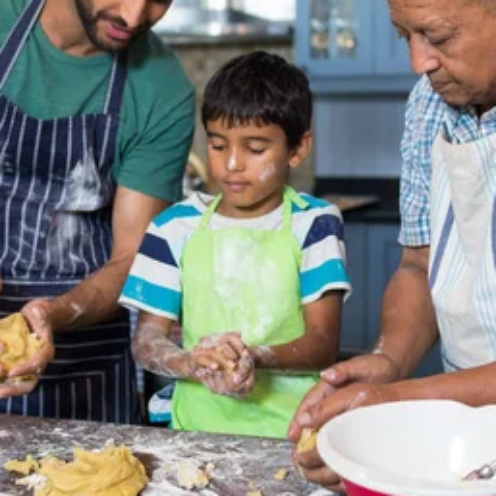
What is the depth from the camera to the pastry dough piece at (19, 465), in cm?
136.9
